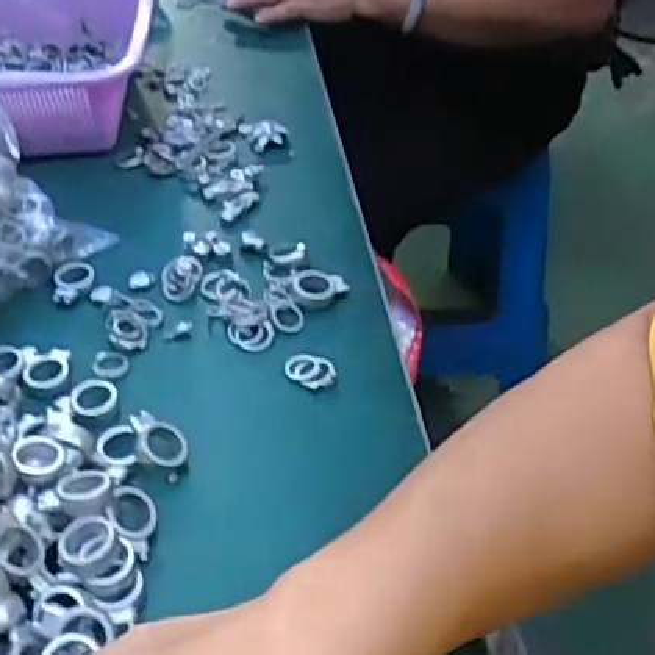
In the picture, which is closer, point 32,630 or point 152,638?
point 152,638

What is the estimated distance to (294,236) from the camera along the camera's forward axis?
0.576 m

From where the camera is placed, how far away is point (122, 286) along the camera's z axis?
548 mm

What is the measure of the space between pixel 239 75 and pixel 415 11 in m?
0.174

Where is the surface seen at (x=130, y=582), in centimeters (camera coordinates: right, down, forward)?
(-8.7, 11.2, 38.6)

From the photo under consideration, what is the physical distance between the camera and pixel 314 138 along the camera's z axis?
672 millimetres

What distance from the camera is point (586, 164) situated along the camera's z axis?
1670 mm

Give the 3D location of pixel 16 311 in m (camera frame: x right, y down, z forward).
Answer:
(-0.196, -0.010, 0.540)

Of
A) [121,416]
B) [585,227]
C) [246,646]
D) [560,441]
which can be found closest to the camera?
[246,646]

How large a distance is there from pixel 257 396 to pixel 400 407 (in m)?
0.078

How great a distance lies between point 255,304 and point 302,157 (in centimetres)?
17.4

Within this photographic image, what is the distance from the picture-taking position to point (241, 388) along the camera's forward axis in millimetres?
490

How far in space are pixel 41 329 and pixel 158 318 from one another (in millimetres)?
72

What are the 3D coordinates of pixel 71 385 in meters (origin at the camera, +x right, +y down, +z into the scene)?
(-0.145, 0.033, 0.487)

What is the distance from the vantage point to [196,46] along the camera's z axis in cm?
79.1

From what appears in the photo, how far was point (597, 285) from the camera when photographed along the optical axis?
5.415ft

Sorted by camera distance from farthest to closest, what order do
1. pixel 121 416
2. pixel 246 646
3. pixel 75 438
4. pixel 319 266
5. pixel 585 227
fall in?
1. pixel 585 227
2. pixel 319 266
3. pixel 121 416
4. pixel 75 438
5. pixel 246 646

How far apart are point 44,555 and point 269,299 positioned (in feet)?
0.695

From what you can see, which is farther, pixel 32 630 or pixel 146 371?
pixel 146 371

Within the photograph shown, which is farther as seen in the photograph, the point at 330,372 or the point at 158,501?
the point at 330,372

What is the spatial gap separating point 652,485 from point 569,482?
1.24 inches

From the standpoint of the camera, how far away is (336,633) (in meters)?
0.290

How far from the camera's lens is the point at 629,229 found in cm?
168.2
